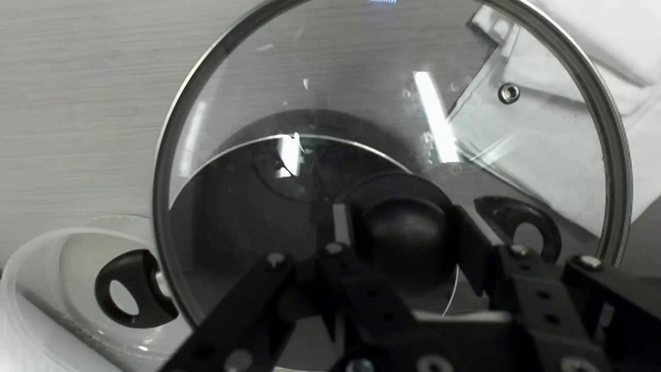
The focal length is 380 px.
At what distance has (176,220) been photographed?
20.5 centimetres

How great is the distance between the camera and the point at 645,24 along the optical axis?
0.289 metres

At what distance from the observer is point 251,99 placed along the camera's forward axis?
355mm

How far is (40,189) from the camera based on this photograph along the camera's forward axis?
41.7cm

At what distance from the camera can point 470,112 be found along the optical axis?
13.67 inches

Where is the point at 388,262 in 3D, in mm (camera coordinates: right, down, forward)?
(23, 30, 154)

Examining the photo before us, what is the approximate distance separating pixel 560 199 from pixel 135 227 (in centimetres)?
44.2

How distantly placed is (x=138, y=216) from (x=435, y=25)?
14.23 inches

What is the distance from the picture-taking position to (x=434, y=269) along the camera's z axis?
0.504 ft

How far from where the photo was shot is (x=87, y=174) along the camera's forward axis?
40.4 centimetres

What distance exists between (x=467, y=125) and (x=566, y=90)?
0.273ft

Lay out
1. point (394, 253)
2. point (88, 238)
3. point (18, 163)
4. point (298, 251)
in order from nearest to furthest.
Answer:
point (394, 253)
point (298, 251)
point (18, 163)
point (88, 238)

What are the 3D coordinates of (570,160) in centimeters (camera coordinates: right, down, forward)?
(22.6, -2.5, 35.7)

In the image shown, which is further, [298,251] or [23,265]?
[23,265]

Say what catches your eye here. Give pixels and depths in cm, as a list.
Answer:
- knob [408, 233]: 15.4 cm
- pot handle [150, 291]: 33.8 cm
- lid [356, 88]: 34.7 cm

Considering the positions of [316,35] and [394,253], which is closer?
[394,253]

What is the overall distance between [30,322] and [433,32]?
56.9cm

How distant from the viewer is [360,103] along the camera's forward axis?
352 mm
